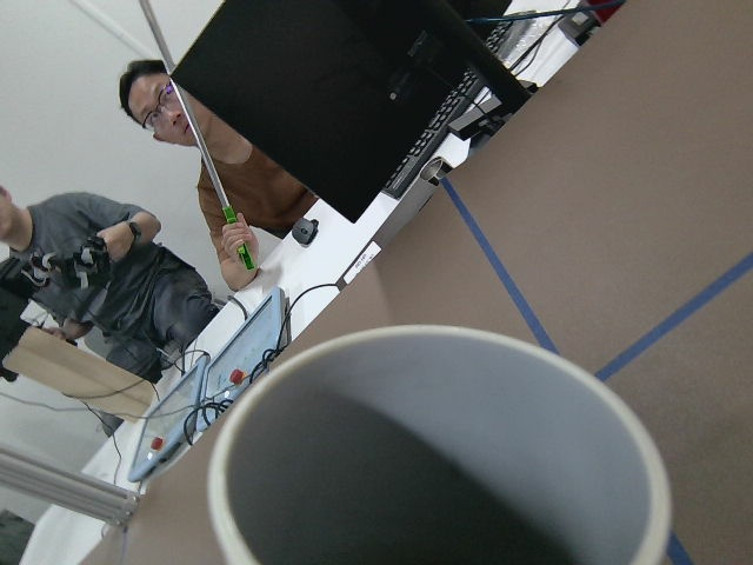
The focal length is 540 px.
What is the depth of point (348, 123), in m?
0.77
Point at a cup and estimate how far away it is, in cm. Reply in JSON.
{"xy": [404, 444], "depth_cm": 18.2}
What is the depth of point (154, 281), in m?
1.93
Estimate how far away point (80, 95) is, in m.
2.32
